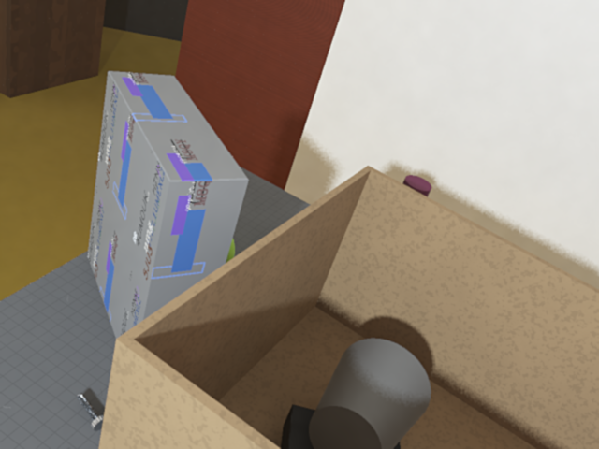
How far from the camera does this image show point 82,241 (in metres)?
1.690

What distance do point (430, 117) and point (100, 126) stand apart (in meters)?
1.656

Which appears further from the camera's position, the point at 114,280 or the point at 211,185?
the point at 114,280

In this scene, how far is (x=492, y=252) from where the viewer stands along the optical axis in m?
0.487

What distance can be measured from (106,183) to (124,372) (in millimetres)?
242

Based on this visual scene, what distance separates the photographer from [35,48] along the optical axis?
2.202 meters

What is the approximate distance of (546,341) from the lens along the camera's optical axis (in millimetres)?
492

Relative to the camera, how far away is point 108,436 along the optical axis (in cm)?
32.5

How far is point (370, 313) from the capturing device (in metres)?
0.574

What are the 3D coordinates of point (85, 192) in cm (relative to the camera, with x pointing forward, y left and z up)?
(188.2, 68.5, 10.3)

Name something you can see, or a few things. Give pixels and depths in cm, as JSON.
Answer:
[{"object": "bolt", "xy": [91, 412], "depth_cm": 43.2}, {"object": "box", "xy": [158, 197], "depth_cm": 38.6}, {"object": "cup", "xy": [371, 398], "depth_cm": 40.9}]

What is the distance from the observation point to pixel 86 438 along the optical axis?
42.3 cm

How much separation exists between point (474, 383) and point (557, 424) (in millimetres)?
76

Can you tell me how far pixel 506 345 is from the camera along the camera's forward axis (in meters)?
0.512

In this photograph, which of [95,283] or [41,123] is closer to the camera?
[95,283]

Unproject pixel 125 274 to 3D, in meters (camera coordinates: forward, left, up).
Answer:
(0.464, 0.137, -0.039)

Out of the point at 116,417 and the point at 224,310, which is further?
the point at 224,310

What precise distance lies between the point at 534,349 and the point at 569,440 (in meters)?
0.091
